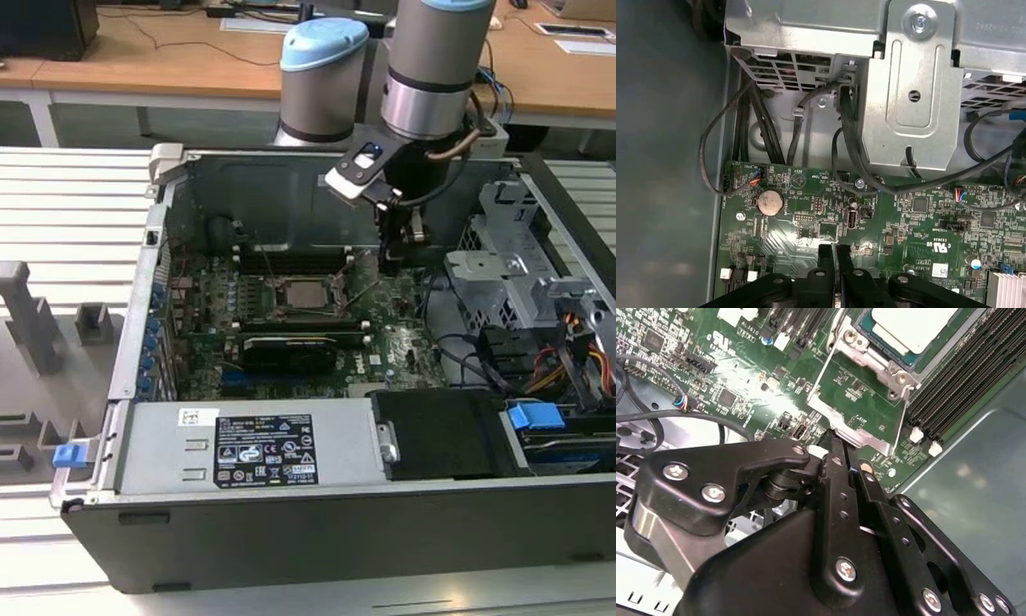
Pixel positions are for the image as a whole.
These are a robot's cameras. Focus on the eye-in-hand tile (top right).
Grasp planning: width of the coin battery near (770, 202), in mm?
22 millimeters
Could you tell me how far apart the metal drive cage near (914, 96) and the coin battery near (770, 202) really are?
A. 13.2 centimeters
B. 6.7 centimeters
A.
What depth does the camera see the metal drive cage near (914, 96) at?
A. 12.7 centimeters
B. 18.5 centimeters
A.
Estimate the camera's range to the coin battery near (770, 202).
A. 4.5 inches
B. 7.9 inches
B.
